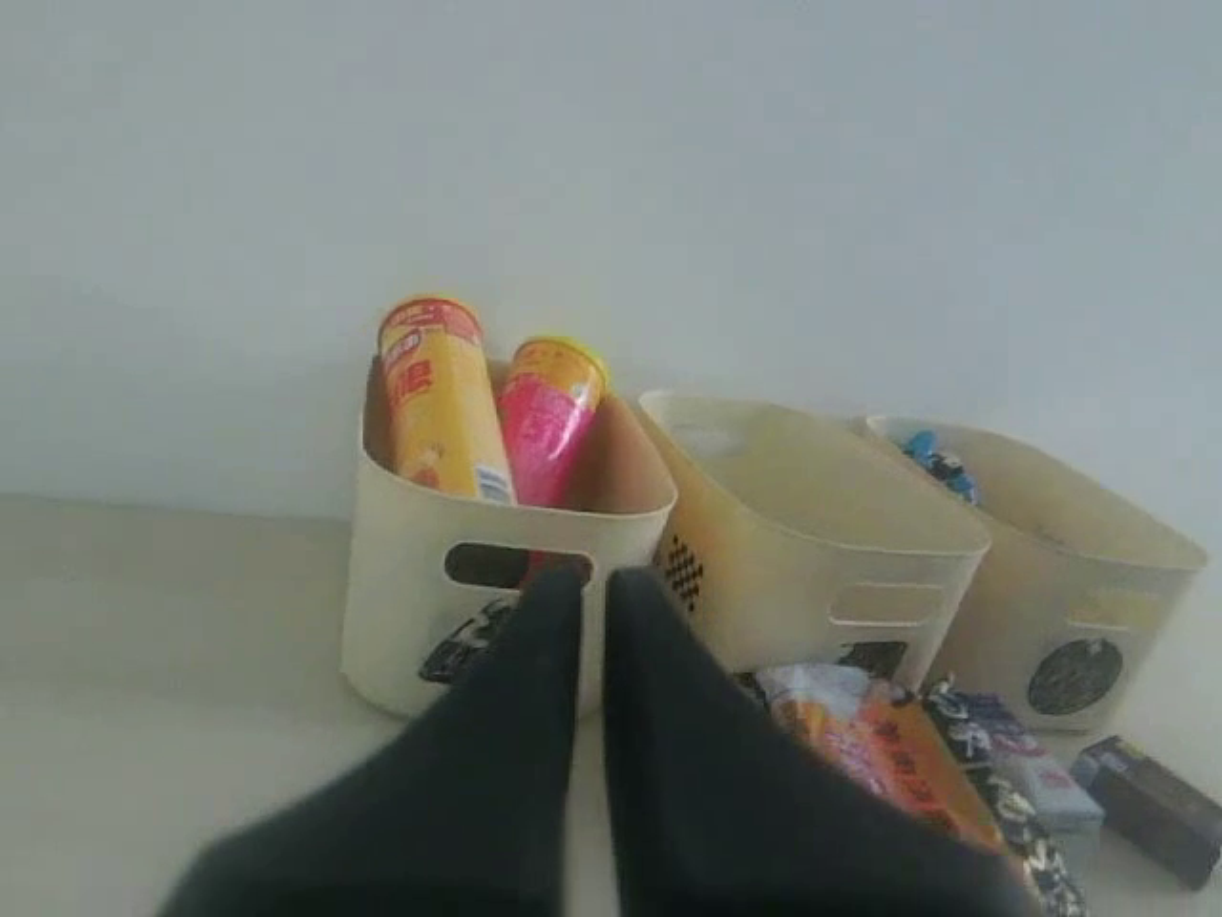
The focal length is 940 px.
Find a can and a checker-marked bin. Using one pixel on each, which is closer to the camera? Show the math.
Can: pixel (430, 339), depth ≈ 59.4 cm
Checker-marked bin: pixel (804, 549), depth ≈ 51.4 cm
Compare the depths: 51.4 < 59.4
Closer to the camera: checker-marked bin
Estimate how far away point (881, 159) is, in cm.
67.3
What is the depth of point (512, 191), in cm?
62.6
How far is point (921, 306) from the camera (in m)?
0.74
